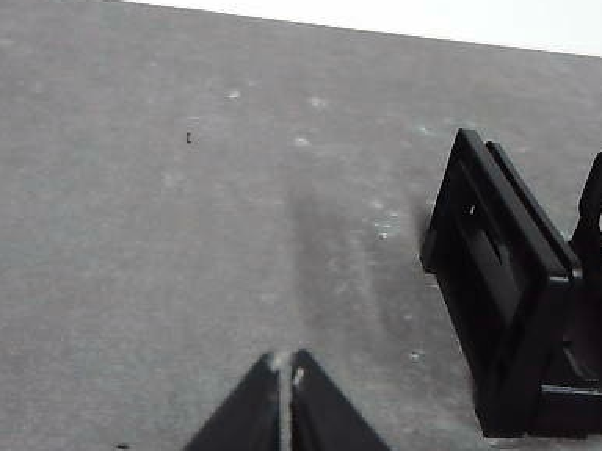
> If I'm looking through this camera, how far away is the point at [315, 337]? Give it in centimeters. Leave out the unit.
32.0
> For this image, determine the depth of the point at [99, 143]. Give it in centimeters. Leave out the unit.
44.2
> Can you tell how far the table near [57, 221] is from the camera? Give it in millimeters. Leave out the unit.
366
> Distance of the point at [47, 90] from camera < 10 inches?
no
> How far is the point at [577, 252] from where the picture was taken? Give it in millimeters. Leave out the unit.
377
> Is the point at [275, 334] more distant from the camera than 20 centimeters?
yes
